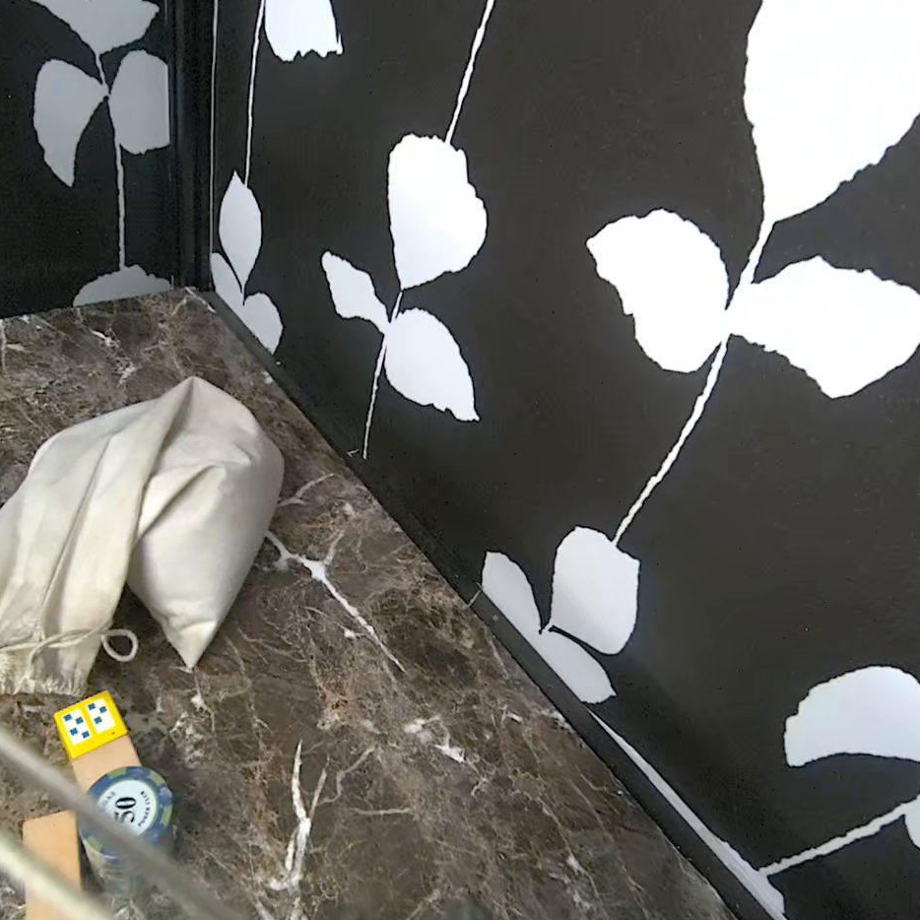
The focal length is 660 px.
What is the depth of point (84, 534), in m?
0.38
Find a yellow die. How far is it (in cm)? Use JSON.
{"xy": [88, 723], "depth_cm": 35.9}
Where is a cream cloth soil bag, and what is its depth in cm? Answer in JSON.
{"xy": [147, 497], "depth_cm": 38.5}
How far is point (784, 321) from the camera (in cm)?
31.7
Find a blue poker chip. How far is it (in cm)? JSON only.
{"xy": [133, 793], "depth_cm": 30.8}
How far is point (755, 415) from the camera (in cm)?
34.3
